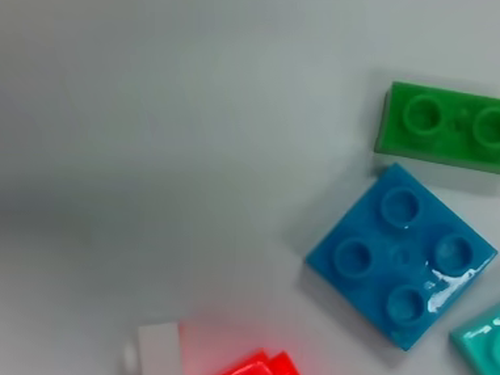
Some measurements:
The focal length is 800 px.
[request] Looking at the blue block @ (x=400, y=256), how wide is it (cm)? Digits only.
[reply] 3.1
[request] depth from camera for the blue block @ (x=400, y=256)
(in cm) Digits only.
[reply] 18.0
